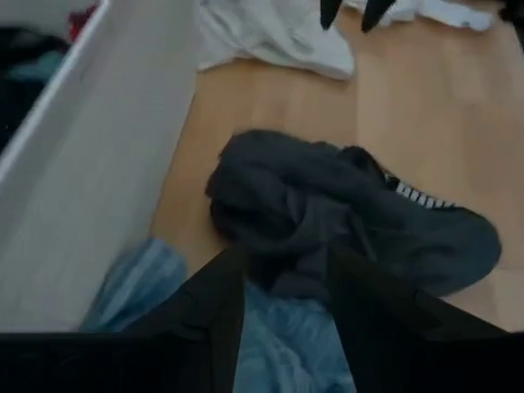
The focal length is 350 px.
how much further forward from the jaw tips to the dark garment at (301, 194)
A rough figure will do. Around 18 cm forward.
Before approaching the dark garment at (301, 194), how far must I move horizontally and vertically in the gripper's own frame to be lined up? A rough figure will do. Go 3 cm right and 4 cm down.
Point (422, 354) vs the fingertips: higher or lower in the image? In the image, point (422, 354) appears lower than the fingertips.
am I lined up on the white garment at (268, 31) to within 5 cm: No
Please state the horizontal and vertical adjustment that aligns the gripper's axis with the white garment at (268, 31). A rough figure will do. Shift 1 cm right and 11 cm up.
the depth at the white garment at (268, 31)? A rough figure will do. It's 46 cm away.
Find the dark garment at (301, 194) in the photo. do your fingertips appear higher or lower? In the photo, the fingertips appear lower than the dark garment at (301, 194).
